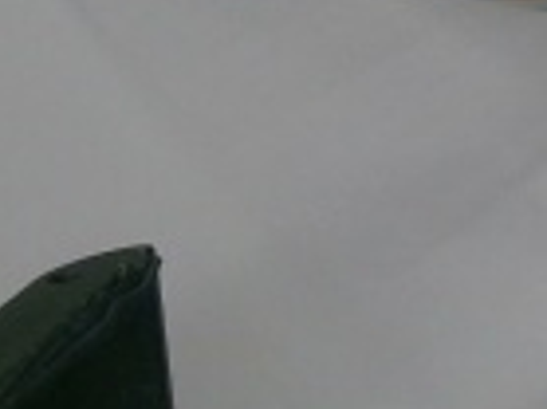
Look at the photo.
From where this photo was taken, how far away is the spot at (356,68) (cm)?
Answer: 22.5 centimeters
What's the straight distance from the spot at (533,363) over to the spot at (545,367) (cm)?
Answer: 0.2 centimeters
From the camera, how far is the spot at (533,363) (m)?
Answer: 0.154 meters
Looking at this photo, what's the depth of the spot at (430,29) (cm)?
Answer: 23.2 centimeters
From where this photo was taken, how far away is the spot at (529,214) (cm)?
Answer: 18.0 centimeters
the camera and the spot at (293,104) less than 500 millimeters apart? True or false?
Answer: true
